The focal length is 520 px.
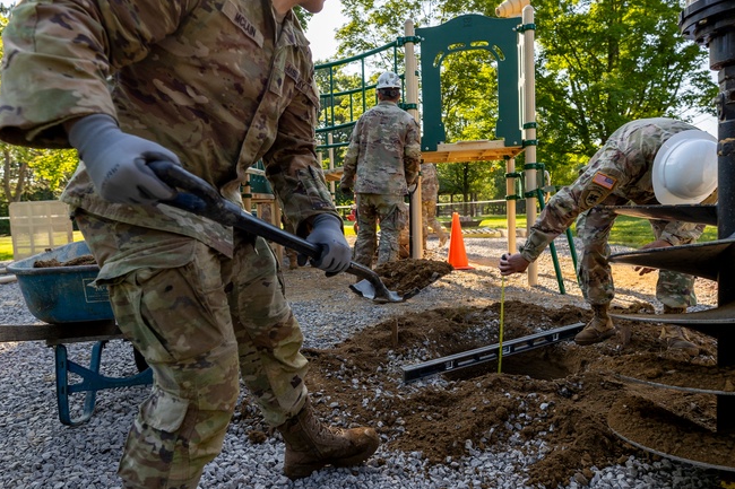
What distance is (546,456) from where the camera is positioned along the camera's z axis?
7.50ft

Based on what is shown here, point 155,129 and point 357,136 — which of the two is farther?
point 357,136

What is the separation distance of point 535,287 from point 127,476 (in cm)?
615

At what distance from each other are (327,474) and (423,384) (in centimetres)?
122

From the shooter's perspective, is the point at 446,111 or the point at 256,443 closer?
the point at 256,443

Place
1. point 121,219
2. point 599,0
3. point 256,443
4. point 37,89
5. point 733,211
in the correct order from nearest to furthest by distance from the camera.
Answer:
point 37,89
point 121,219
point 733,211
point 256,443
point 599,0

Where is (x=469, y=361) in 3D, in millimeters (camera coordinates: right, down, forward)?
(737, 846, 3654)

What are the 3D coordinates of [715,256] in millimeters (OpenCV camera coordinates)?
(1378, 51, 2001)

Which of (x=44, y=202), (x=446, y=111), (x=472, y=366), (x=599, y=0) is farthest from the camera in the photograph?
(x=446, y=111)

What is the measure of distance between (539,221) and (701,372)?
172cm

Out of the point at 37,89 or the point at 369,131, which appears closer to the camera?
the point at 37,89

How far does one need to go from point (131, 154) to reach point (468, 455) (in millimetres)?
2002

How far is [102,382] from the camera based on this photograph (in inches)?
114

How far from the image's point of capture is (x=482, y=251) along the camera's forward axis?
37.2 ft

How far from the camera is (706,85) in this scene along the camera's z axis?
44.5 ft

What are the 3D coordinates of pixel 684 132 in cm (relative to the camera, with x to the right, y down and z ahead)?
(206, -72, 333)

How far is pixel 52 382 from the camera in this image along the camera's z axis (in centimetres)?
386

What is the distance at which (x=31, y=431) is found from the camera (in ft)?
9.85

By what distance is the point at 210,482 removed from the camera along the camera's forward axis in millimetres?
2291

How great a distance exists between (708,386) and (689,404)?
1073mm

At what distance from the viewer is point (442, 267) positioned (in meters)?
7.00

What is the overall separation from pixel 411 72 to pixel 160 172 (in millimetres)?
6947

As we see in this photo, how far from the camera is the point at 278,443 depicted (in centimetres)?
263
